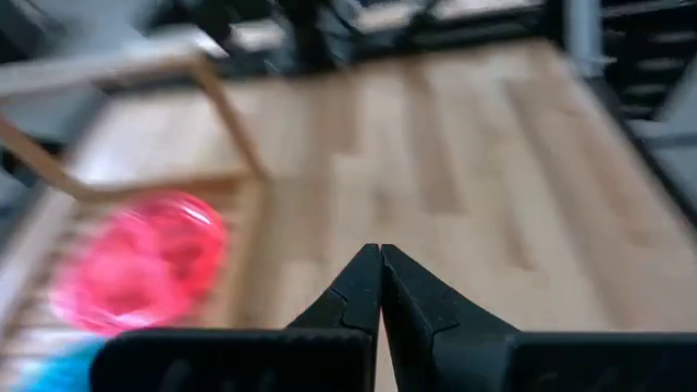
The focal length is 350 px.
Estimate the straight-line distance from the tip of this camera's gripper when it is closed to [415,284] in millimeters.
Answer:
34

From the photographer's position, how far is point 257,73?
1.900ft

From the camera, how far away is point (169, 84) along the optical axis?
0.595 m

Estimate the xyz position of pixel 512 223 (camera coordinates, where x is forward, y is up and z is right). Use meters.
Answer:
(0.342, -0.024, 0.157)

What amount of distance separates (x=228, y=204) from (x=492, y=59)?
42.4 centimetres

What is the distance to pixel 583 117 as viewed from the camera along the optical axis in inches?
16.36

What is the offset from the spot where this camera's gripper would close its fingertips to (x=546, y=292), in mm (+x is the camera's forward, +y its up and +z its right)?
(186, -60, 155)

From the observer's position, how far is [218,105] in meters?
0.354

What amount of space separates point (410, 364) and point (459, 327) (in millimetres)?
19

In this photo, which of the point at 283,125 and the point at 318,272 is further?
the point at 283,125

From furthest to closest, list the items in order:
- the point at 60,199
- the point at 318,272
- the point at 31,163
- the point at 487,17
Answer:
the point at 487,17 > the point at 60,199 > the point at 31,163 > the point at 318,272

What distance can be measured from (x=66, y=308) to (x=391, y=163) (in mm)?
375

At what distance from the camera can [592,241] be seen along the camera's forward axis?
1.042 ft

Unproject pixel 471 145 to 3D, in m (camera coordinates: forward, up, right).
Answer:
(0.415, 0.063, 0.142)

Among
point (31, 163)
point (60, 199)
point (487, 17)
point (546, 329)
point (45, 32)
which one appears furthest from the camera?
point (45, 32)

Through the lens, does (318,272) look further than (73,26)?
No

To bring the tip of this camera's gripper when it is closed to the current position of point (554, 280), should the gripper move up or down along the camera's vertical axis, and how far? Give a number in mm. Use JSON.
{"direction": "down", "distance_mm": 51}

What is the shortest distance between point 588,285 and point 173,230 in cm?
41.4

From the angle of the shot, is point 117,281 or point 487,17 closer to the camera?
point 117,281

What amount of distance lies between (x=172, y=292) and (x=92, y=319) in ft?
0.266

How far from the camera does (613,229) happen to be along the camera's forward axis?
0.321 m

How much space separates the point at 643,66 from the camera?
0.541 metres

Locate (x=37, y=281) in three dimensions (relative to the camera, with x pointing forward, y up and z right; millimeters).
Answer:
(385, -91, -345)

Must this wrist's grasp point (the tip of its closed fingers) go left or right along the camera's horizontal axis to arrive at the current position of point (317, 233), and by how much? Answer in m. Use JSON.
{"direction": "left", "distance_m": 0.045}

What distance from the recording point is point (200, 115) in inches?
21.22

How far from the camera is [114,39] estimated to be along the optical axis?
9.375 feet

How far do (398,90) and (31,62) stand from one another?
3.456 meters
